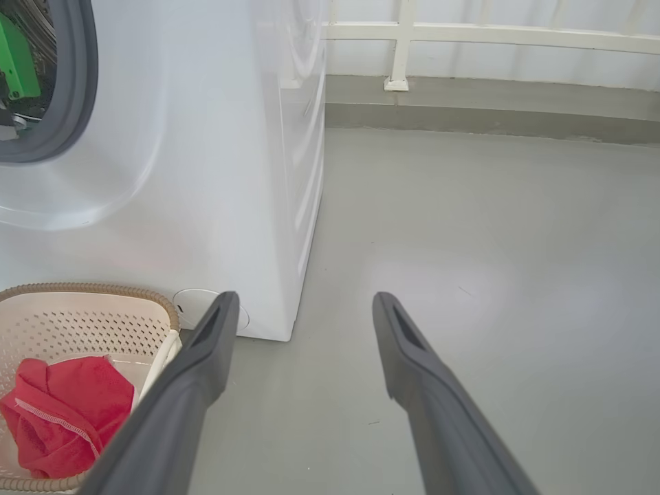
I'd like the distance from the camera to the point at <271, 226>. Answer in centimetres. 31.0 centimetres.
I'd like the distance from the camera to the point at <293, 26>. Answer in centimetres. 28.8 centimetres.
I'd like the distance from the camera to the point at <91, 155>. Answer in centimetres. 29.4 centimetres.
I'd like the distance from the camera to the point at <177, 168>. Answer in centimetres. 27.3 centimetres.
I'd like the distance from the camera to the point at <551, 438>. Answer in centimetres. 41.5 centimetres.
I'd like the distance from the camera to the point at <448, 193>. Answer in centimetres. 77.4 centimetres.
